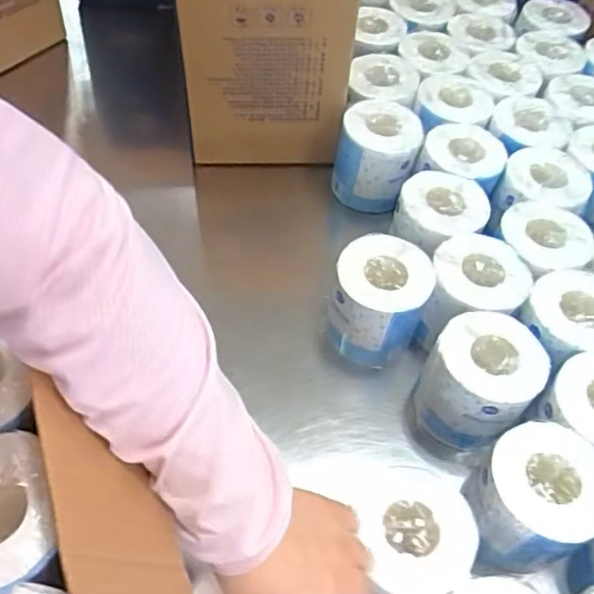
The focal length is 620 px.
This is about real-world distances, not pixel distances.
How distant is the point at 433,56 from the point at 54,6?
23.52 inches

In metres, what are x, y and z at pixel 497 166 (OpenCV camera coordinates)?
(0.241, -0.157, 0.763)

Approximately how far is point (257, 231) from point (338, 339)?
290mm

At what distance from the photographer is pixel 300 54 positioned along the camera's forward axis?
74.4cm

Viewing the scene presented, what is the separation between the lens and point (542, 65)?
90.2cm

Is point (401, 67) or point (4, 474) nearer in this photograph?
point (4, 474)

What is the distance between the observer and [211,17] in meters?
0.697

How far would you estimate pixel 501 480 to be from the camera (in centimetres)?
52.4

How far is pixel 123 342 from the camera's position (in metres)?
0.296

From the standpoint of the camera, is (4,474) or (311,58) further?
(311,58)

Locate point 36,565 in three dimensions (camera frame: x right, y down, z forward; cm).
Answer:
(-14.8, 15.2, 35.2)

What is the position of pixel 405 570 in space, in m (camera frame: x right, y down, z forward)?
(0.081, 0.204, 0.476)

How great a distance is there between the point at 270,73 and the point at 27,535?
587 millimetres

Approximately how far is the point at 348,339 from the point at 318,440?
11.2 centimetres

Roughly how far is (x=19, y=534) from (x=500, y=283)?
49.3cm

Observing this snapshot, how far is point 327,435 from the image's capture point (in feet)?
2.140

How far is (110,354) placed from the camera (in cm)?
29.4

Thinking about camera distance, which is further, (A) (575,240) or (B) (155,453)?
(A) (575,240)

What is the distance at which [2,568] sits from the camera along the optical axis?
0.349 metres

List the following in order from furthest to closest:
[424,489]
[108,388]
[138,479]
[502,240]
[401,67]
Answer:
[401,67] → [502,240] → [424,489] → [138,479] → [108,388]

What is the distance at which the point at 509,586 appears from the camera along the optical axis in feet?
1.548

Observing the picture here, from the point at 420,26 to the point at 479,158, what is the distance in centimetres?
29.3

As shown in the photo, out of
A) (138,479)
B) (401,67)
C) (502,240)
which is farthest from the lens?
(401,67)
